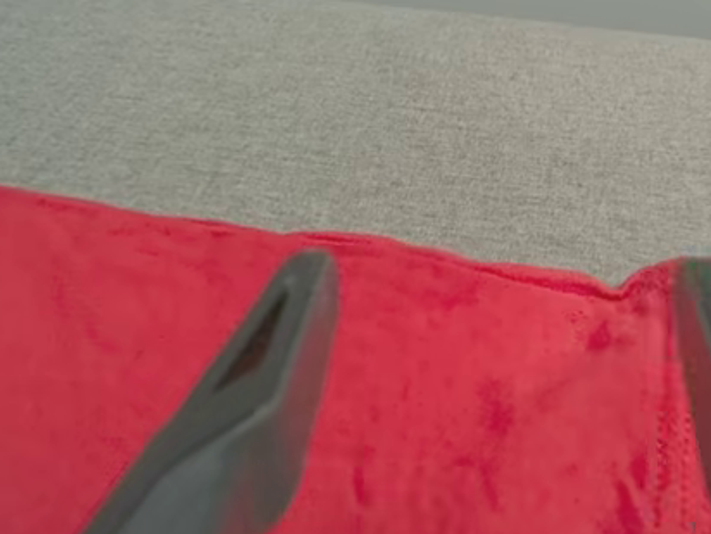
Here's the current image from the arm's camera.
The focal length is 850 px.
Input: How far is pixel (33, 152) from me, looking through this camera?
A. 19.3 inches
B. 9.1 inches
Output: B. 9.1 inches
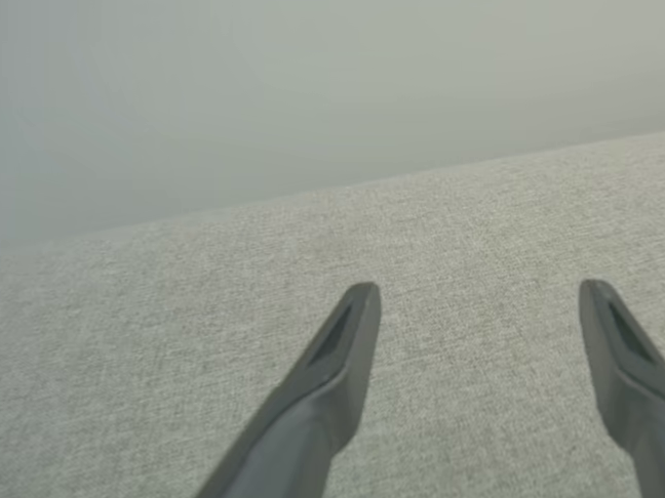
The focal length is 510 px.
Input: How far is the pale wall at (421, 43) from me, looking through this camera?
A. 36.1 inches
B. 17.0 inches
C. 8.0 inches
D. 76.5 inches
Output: B. 17.0 inches
